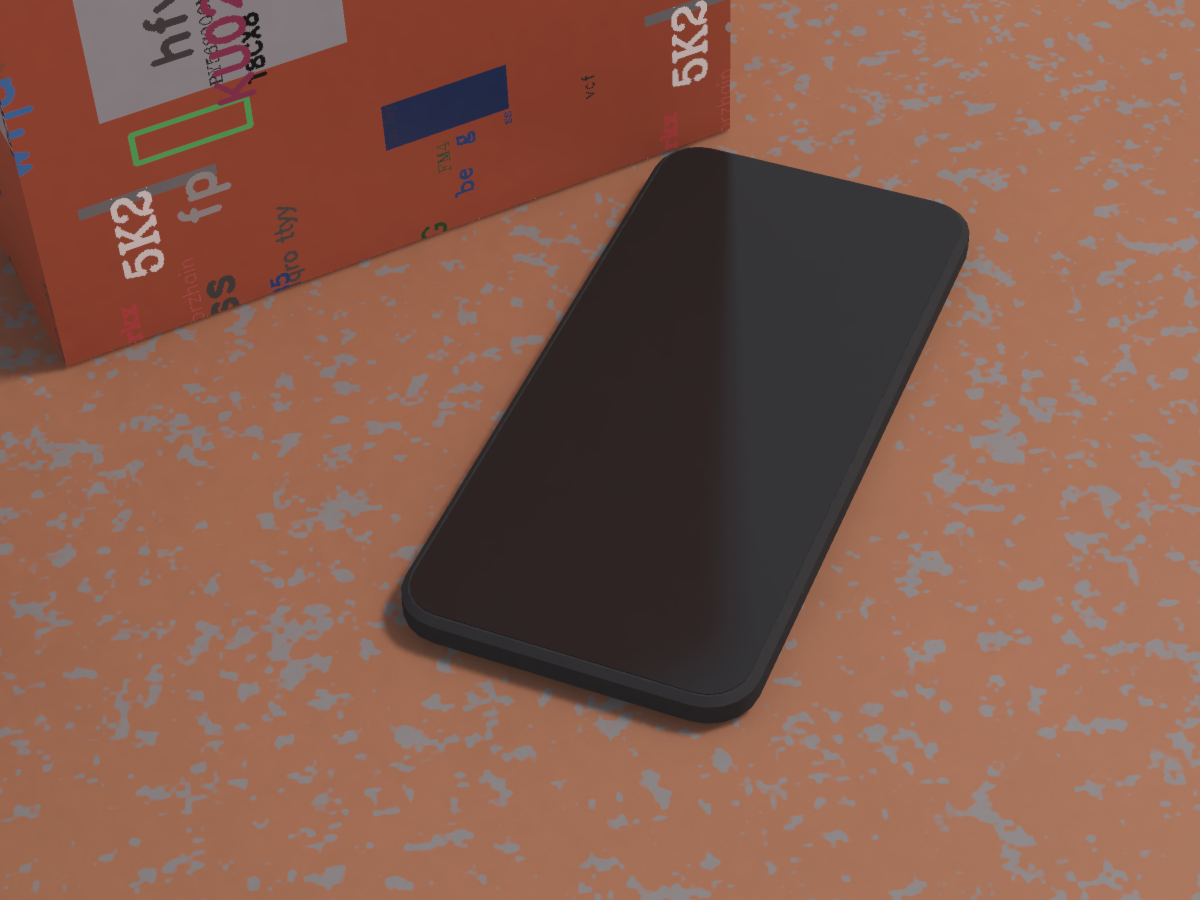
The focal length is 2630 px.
**Question:** Range to the phone at column 691, row 435 in inches? Format: JSON
**Answer:** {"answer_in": 22.1}

**Question:** Tell me how far into the scene the surface at column 475, row 293 sits, measured from the camera. In inches, please. Format: JSON
**Answer:** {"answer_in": 23.9}

**Question:** distance from camera to the surface at column 709, row 108 in inches? Format: JSON
**Answer:** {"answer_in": 25.0}

**Question:** dist the surface at column 1136, row 565 to the phone at column 691, row 435 in inches? Format: JSON
**Answer:** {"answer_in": 3.8}

**Question:** Checking: how far is the surface at column 663, row 427 from my camera right now in inches? Format: JSON
**Answer:** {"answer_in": 22.1}

**Question:** the depth at the surface at column 1136, row 565 in inches? Format: JSON
**Answer:** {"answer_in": 21.3}

**Question:** How far away from the viewer does the surface at column 755, row 184 sit in inches? Format: JSON
**Answer:** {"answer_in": 24.3}

**Question:** what is distance of the surface at column 400, row 171 to the camera
In inches, please. Format: JSON
**Answer:** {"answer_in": 23.7}

